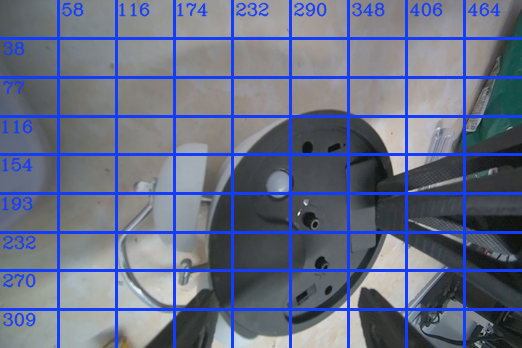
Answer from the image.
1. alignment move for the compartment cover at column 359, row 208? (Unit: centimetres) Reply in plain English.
Move the gripper 4 cm to the right and 3 cm up.
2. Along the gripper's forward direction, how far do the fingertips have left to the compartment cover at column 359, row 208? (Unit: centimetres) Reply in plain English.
2 cm along the approach axis.
